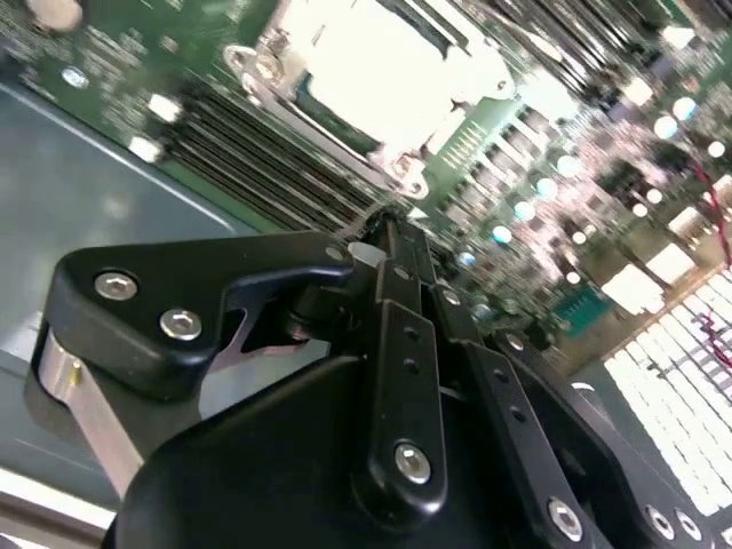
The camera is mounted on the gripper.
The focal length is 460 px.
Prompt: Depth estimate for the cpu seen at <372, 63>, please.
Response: 17.8 centimetres.

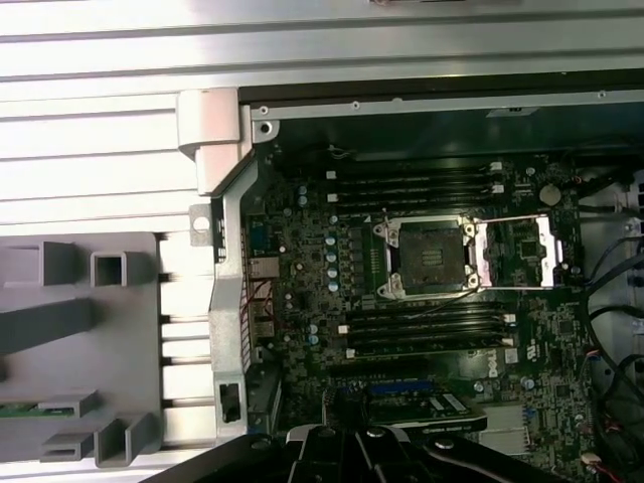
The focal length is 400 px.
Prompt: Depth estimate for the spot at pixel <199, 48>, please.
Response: 38.5 centimetres.

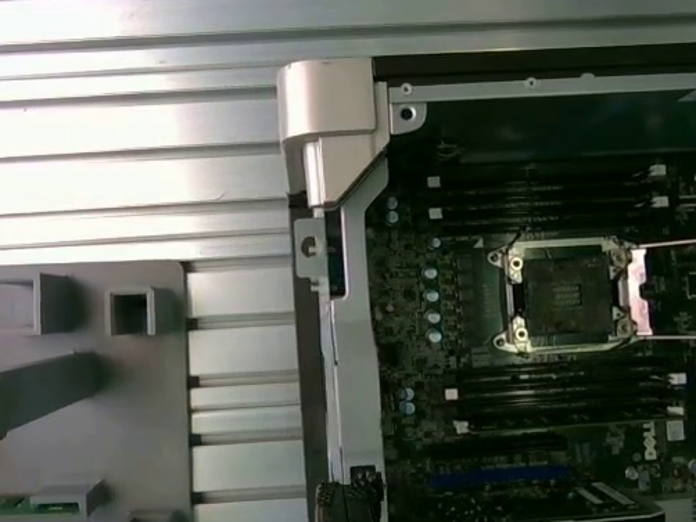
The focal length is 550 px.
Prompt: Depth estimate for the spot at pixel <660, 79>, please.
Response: 22.9 centimetres.

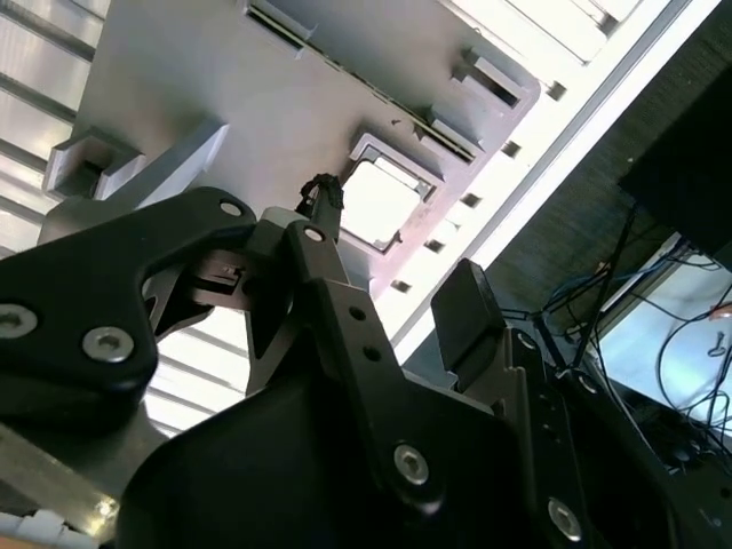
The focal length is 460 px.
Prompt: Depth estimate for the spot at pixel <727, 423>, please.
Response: 149.3 centimetres.

